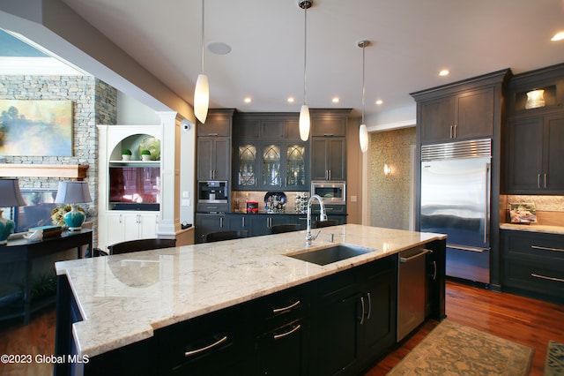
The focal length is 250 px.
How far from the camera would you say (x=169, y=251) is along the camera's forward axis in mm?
1830

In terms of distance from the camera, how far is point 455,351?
212cm

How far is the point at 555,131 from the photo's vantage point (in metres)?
3.13

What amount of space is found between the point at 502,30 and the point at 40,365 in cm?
483

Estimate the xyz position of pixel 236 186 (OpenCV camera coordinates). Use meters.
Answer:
(-0.93, -0.03, 5.20)

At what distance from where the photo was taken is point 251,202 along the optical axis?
5.18 metres

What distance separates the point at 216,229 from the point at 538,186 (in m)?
4.94

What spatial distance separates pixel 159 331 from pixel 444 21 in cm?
306

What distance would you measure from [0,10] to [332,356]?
3.05 meters

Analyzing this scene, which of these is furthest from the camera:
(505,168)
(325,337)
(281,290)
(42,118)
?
(42,118)

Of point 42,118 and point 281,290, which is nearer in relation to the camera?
point 281,290

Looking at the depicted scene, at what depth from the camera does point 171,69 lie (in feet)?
10.7

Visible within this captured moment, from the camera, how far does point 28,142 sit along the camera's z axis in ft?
16.8

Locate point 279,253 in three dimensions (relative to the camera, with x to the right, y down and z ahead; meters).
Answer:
(-0.02, 0.46, 1.79)

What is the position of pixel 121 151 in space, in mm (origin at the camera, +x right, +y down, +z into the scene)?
(-3570, -812, 5648)

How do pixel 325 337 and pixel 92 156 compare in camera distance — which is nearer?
pixel 325 337

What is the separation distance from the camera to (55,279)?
122 inches

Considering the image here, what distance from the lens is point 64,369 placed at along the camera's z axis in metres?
1.44

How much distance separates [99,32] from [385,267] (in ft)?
10.9

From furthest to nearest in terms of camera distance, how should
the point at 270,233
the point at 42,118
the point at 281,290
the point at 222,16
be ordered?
the point at 42,118
the point at 270,233
the point at 222,16
the point at 281,290

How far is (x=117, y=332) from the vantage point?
77 cm

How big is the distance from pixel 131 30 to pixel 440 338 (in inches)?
159

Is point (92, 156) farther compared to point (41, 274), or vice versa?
point (92, 156)
